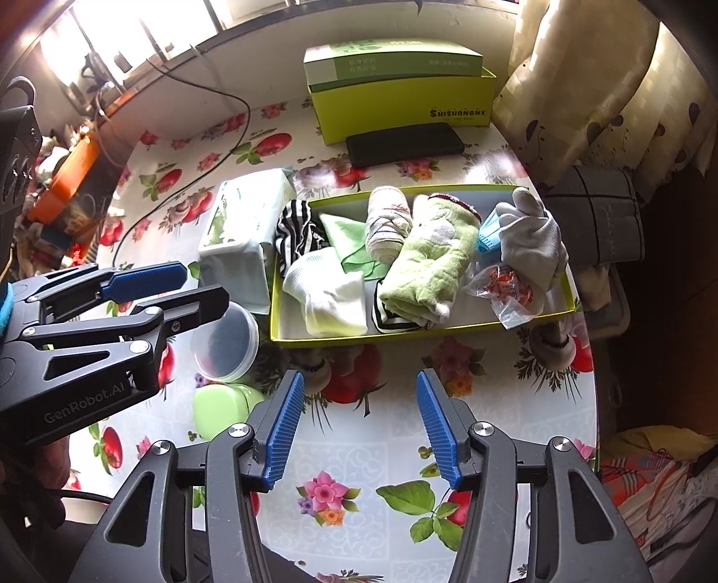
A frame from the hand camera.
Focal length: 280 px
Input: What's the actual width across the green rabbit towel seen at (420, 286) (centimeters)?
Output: 5.4 centimeters
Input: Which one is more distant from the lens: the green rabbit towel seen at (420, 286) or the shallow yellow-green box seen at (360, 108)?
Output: the shallow yellow-green box
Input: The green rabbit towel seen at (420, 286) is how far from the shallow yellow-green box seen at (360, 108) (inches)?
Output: 11.6 inches
